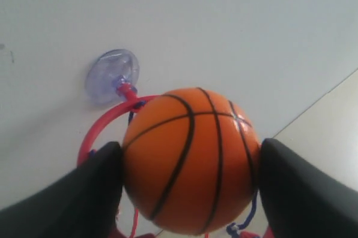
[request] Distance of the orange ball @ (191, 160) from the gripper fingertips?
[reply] approx 21 mm
